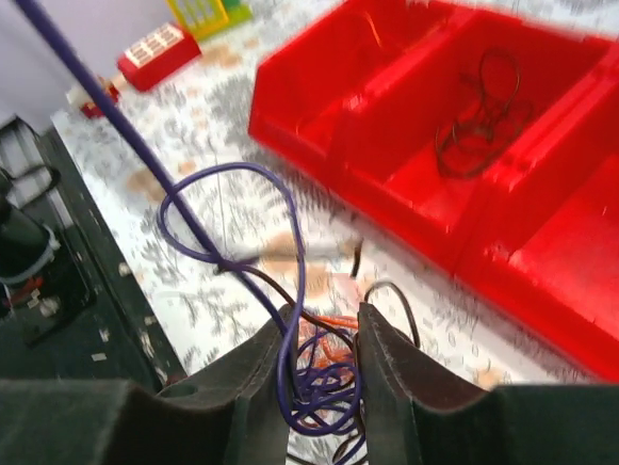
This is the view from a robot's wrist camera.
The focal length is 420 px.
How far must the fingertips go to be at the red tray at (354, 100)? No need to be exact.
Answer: 8 in.
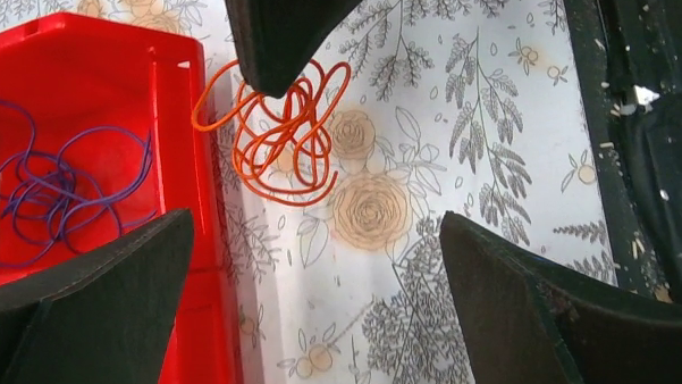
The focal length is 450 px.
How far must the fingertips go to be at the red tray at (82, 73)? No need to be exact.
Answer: 6 in.
